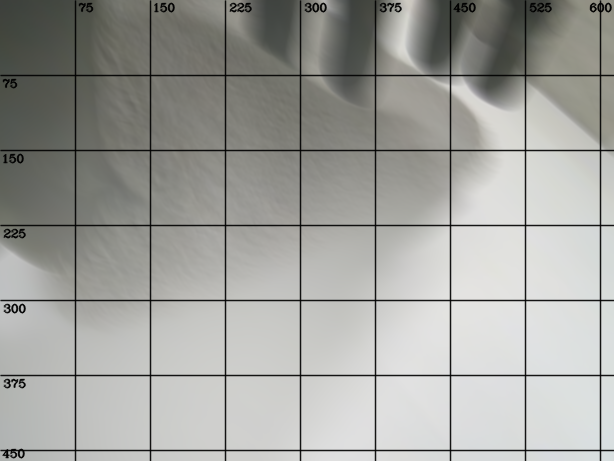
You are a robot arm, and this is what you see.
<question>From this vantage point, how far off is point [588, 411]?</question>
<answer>The depth is 208 mm.</answer>
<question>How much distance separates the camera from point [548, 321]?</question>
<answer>237 mm, roughly.</answer>
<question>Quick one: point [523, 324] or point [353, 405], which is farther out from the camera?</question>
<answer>Looks like point [523, 324].</answer>
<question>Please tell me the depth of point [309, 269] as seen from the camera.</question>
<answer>I'd estimate 175 mm.</answer>
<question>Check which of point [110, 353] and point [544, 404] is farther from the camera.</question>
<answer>Point [544, 404] is farther.</answer>
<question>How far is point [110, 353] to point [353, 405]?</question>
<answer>67 mm or so.</answer>
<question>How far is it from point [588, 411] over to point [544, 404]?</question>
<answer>roughly 24 mm</answer>
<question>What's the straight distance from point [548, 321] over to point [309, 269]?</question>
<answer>Around 121 mm.</answer>
